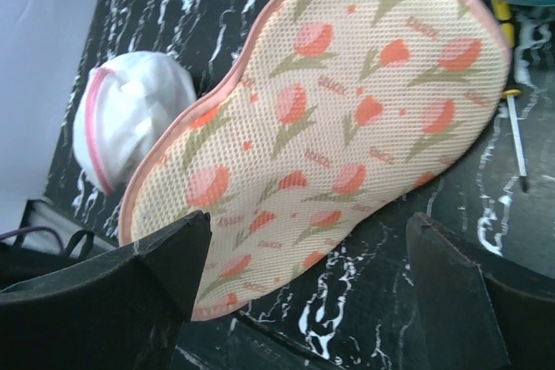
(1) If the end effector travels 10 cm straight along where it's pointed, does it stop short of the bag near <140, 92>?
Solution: Yes.
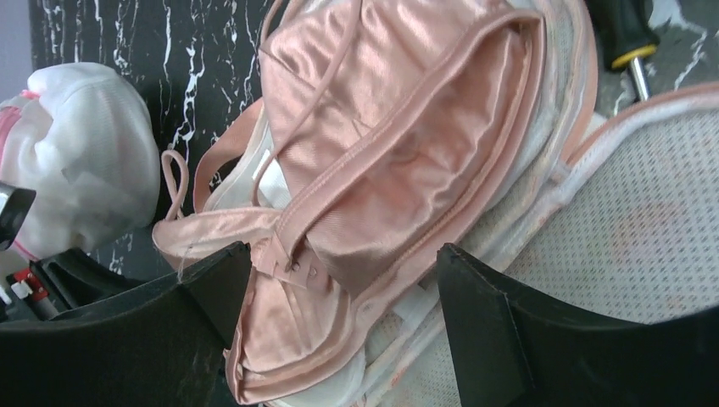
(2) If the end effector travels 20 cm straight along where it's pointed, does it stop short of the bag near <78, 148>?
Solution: No.
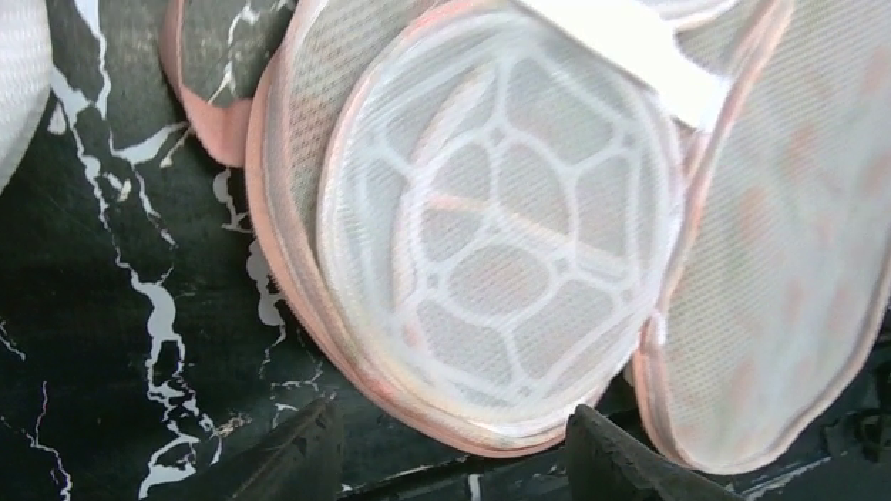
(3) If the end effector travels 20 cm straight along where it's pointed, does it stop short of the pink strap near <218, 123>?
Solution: No.
